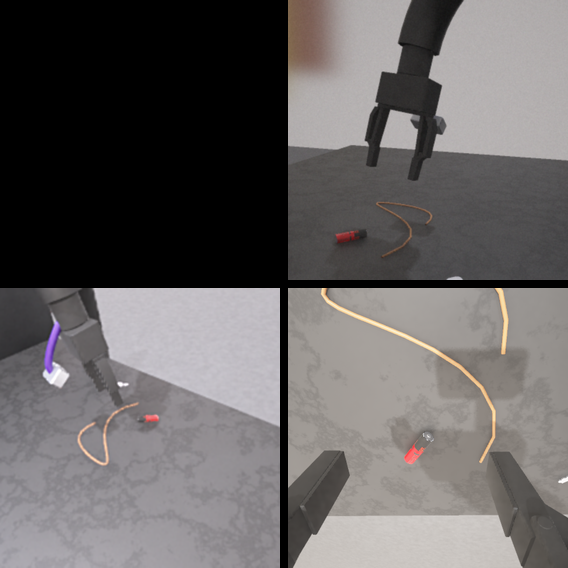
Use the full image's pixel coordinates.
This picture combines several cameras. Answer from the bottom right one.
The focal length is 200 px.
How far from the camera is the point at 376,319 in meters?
0.162

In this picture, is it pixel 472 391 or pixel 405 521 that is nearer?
pixel 472 391

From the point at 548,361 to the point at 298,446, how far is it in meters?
0.321

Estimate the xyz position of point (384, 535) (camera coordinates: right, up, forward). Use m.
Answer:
(-0.554, -1.373, 2.510)

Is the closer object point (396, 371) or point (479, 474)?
point (396, 371)

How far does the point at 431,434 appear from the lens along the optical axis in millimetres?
228

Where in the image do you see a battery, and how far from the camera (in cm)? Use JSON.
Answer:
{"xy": [419, 447], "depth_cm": 22.8}

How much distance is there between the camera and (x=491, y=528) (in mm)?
2004

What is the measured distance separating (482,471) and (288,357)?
0.253 meters

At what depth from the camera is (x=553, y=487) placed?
0.257 m

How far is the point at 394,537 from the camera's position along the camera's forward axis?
98.54 inches

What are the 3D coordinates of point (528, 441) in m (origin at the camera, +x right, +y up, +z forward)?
(0.112, -0.015, 0.216)

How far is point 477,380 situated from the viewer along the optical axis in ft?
0.594

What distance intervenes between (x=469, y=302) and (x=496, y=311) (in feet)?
0.068

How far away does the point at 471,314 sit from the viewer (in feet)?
0.489

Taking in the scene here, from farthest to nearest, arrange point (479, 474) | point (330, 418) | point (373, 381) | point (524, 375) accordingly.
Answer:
point (479, 474)
point (330, 418)
point (373, 381)
point (524, 375)

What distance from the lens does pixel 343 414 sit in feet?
0.763

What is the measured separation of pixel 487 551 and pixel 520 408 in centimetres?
272.3
